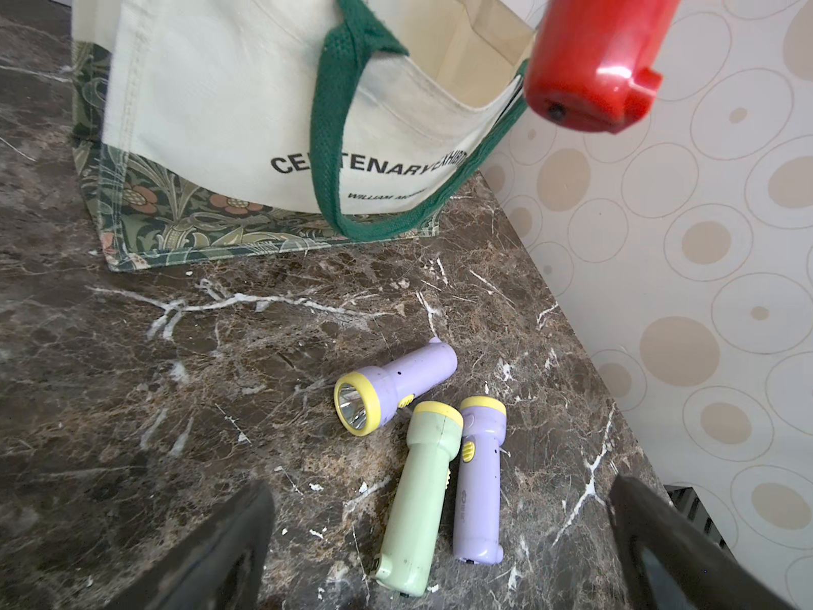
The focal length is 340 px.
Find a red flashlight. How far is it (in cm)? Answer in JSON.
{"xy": [592, 79], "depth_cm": 9.8}
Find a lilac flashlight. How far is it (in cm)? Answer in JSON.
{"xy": [477, 547], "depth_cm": 25.6}
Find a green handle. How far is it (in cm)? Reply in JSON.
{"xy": [362, 36], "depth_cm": 14.0}
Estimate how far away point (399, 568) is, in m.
0.22
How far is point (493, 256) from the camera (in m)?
0.54
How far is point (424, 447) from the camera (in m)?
0.27
